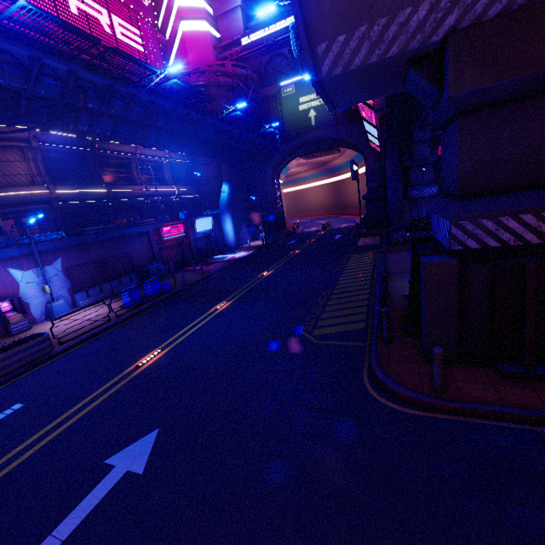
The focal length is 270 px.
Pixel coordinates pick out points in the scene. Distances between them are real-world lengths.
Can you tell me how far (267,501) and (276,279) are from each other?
45.6 feet

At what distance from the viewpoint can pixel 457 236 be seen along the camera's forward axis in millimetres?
6602

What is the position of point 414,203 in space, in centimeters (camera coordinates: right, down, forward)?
(1531, -749, 2942)

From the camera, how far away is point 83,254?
19.4m

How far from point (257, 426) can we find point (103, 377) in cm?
637

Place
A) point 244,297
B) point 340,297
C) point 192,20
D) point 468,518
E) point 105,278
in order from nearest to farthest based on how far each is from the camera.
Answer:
point 468,518
point 340,297
point 244,297
point 105,278
point 192,20

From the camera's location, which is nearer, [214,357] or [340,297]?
[214,357]

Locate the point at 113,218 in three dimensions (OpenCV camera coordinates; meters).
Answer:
(-16.29, -5.55, 27.95)

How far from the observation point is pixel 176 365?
942cm

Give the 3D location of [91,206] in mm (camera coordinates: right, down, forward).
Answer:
(-17390, -6342, 26188)

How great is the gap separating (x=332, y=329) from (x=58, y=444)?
8.50 metres

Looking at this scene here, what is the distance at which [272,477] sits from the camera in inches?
197

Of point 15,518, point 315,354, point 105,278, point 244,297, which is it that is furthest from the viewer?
point 105,278

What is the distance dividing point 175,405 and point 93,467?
2.04 meters

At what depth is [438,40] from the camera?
19.1 feet

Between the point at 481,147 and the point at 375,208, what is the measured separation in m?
28.2

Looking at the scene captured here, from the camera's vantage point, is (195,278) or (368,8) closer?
(368,8)

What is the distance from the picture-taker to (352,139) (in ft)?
106

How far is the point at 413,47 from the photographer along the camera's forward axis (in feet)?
19.5

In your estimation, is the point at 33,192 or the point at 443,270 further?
the point at 33,192

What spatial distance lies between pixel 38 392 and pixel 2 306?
9.38m

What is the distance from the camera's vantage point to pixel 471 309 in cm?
661

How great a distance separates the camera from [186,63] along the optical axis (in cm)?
3528
